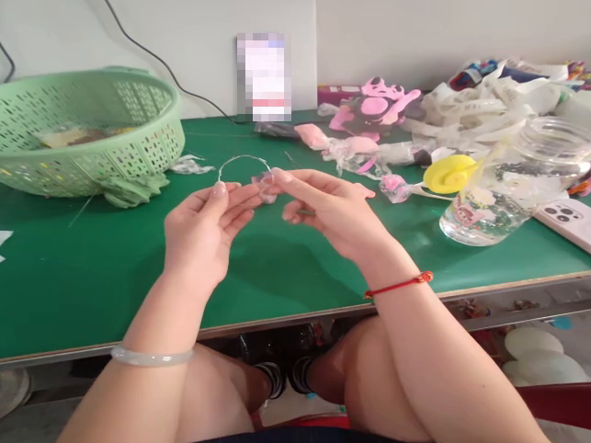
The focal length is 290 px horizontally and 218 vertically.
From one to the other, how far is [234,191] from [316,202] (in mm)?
90

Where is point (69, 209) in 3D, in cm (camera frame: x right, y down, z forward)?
(-30.7, -1.9, 41.9)

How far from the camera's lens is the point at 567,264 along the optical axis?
330 mm

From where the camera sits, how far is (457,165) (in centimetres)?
37.3

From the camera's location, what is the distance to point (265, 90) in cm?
62.0

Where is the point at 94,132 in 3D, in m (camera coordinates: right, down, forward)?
(-0.333, -0.193, 0.533)

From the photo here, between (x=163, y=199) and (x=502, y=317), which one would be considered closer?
(x=163, y=199)

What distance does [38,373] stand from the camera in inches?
25.94

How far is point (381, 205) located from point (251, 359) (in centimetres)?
54.8

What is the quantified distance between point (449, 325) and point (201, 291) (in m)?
0.206

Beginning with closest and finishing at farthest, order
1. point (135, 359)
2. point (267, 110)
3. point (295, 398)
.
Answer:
1. point (135, 359)
2. point (267, 110)
3. point (295, 398)

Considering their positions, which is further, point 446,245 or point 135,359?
point 446,245

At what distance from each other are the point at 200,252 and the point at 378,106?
44.1cm

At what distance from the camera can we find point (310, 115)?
0.611 metres

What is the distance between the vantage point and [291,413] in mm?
746

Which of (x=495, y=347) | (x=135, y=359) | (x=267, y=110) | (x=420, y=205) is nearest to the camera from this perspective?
(x=135, y=359)

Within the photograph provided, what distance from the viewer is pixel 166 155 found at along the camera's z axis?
1.464 feet

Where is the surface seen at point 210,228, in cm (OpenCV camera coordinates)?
(-7.3, 0.9, 25.9)

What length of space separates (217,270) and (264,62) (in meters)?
0.599

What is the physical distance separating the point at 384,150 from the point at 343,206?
0.300 m

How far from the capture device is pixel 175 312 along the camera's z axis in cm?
22.6

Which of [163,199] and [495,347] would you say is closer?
[163,199]

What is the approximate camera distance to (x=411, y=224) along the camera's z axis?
14.71 inches
